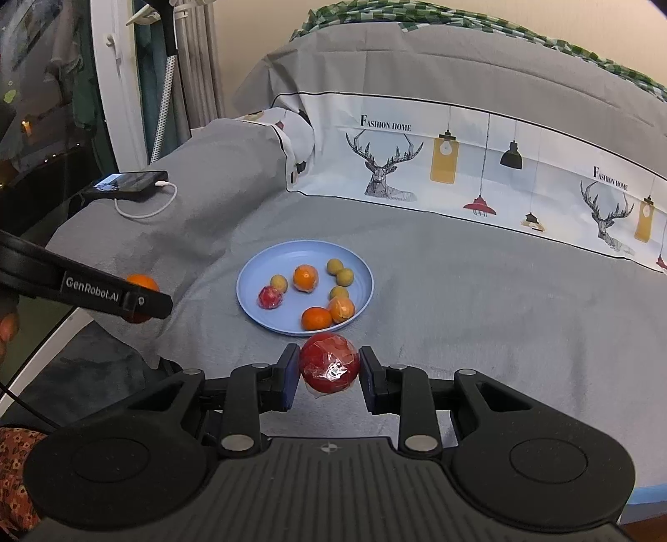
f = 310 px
The range from the camera to the surface at x=277, y=173 is 63.9 cm.
From the lens, the surface at x=226, y=368 is about 36.3 cm away.
The scene depth at the surface at x=325, y=111 is 71.1 cm.
The scene depth at the surface at x=417, y=115 is 65.9 cm.
Out of the surface at x=123, y=267 and the surface at x=510, y=238, closest to the camera is the surface at x=123, y=267.
The 3D distance between the surface at x=550, y=262 and the surface at x=123, y=267 comes to 71.9 cm.
From the viewpoint of this photo, the surface at x=550, y=262 is 50.9 cm away.
